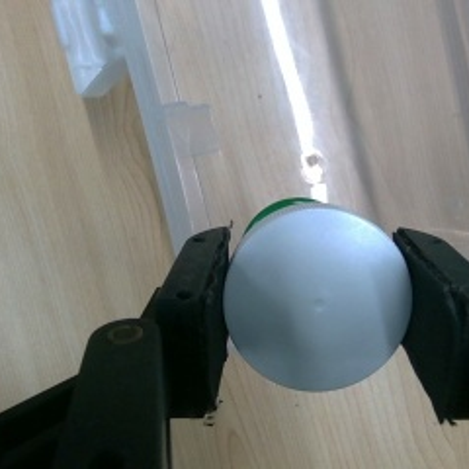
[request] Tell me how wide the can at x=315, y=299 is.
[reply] Approx. 4 cm.
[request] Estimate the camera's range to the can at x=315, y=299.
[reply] Approx. 9 cm.
